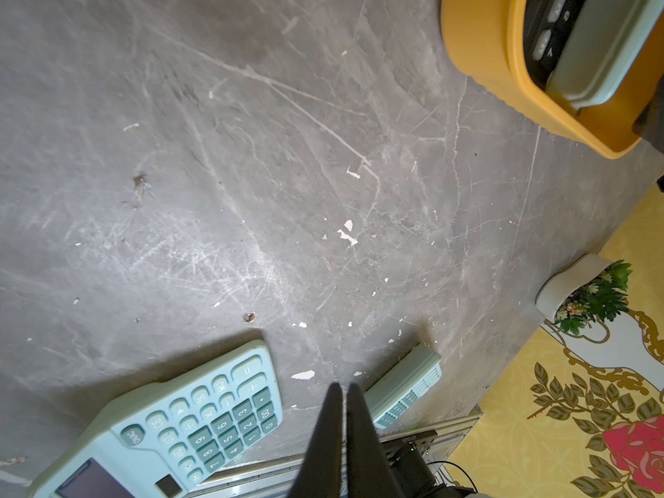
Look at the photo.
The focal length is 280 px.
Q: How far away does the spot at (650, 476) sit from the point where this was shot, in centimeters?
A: 48.7 cm
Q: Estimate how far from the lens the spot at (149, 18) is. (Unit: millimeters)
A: 119 mm
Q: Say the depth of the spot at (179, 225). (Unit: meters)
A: 0.166 m
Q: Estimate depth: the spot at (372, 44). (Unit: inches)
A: 6.5 in
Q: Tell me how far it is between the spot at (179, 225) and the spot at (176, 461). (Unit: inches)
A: 7.2 in
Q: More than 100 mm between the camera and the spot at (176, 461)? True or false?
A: True
